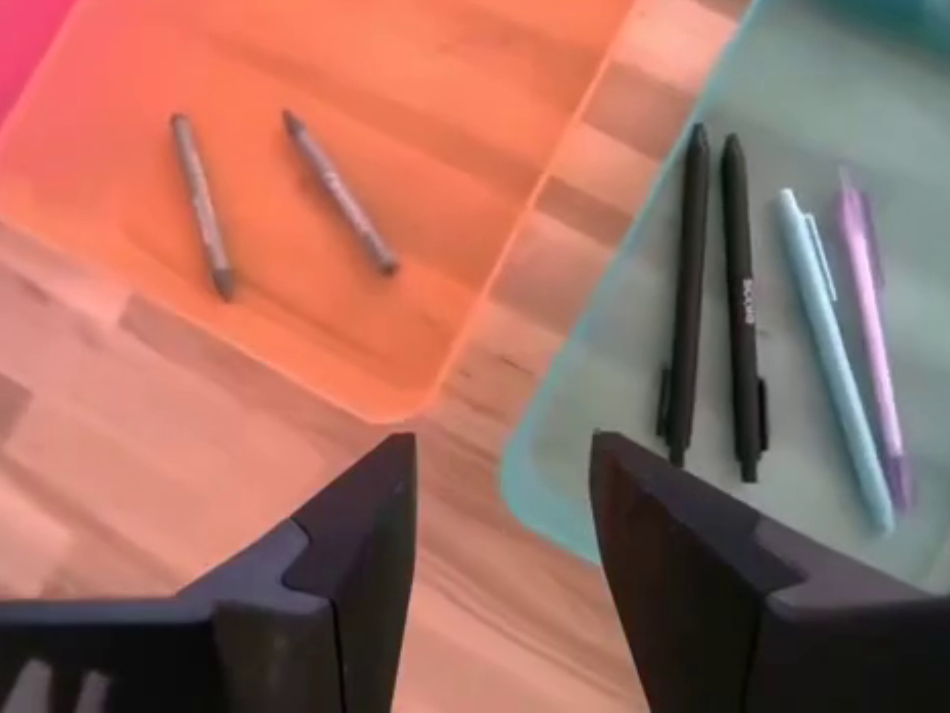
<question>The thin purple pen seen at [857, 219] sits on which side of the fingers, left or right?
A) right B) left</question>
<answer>A</answer>
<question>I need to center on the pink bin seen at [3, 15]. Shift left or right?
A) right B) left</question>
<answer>B</answer>
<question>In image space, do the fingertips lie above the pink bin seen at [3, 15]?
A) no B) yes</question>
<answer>A</answer>
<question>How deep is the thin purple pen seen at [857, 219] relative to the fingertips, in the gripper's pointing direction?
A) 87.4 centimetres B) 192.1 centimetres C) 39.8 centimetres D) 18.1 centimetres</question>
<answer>D</answer>
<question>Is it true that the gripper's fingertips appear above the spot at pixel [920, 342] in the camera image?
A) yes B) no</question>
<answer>B</answer>
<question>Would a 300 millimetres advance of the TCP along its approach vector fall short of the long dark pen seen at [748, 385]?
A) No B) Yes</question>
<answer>A</answer>
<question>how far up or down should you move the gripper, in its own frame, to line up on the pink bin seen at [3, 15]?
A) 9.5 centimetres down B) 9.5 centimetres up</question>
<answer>B</answer>
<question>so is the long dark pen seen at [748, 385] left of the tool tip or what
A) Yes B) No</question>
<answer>B</answer>
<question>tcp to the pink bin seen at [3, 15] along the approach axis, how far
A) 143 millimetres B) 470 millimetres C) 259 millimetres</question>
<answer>C</answer>
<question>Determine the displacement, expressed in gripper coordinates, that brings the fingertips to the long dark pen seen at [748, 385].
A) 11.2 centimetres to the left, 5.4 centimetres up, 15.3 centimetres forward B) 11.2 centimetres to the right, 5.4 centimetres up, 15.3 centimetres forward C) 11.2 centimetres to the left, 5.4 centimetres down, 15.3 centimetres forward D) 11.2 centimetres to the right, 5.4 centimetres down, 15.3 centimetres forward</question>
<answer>D</answer>
